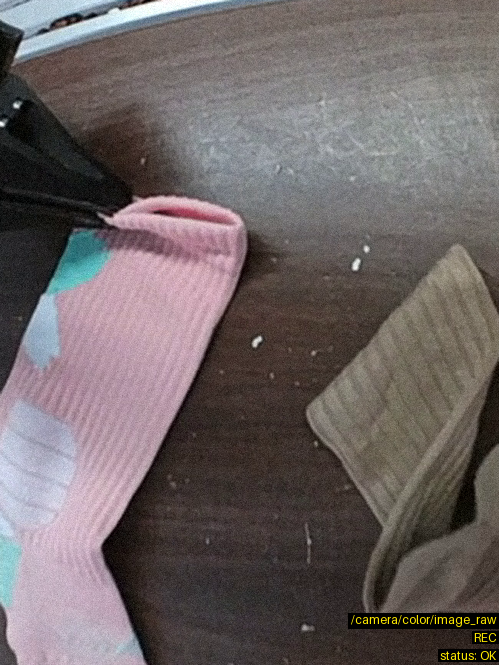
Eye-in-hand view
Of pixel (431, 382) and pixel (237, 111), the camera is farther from pixel (237, 111).
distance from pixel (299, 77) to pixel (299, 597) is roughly 22.6 cm
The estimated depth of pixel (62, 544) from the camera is 22.4 cm.
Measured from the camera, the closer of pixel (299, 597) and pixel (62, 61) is pixel (299, 597).
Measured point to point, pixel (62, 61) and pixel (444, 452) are 26.3 cm apart.
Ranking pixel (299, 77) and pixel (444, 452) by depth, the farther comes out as pixel (299, 77).
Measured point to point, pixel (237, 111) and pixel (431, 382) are 13.9 cm apart.
